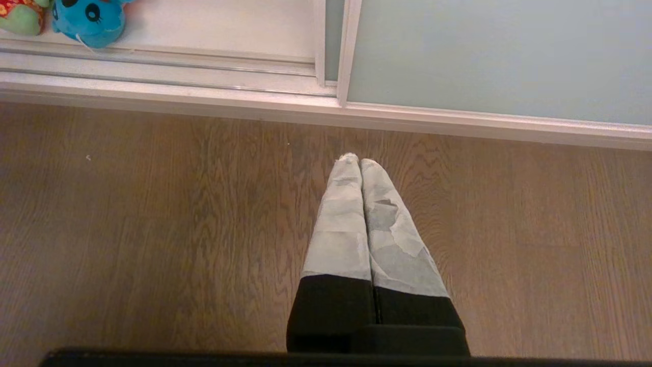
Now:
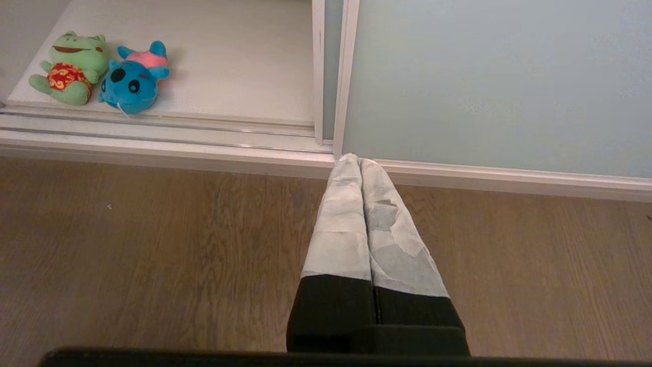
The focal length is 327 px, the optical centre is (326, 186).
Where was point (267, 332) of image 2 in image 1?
[266, 291]
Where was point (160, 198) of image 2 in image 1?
[143, 147]
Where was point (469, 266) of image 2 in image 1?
[482, 224]
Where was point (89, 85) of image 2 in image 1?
[40, 10]
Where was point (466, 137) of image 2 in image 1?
[498, 82]
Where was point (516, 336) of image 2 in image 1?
[524, 296]
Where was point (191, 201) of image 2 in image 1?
[179, 151]
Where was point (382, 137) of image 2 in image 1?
[396, 80]
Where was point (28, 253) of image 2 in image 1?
[6, 209]
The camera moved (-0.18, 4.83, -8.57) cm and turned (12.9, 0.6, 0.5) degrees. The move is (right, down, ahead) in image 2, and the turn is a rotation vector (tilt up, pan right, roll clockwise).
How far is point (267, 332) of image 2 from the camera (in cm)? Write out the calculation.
Match in image 1: (266, 291)
Lens distortion: small
Without the rotation = (266, 291) rotated by (-12.9, -0.6, -0.5) degrees = (257, 381)
Parallax in y = 381 - 332 = 49 px
Pixels from centre = 381 - 186 = 195 px
Depth = (focal length * move down - pixels from centre * move ahead) / parallax = (327 * 4.83 - 195 * (-8.57)) / 49 = (1579.41 - (-1671.15)) / 49 = 3250.56 / 49 = 66.3 cm
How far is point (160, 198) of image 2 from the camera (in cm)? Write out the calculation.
Match in image 1: (143, 147)
Lens distortion: small
Without the rotation = (143, 147) rotated by (-12.9, -0.6, -0.5) degrees = (139, 223)
Parallax in y = 223 - 198 = 25 px
Pixels from centre = 223 - 186 = 37 px
Depth = (focal length * move down - pixels from centre * move ahead) / parallax = (327 * 4.83 - 37 * (-8.57)) / 25 = (1579.41 - (-317.09)) / 25 = 1896.5 / 25 = 75.9 cm
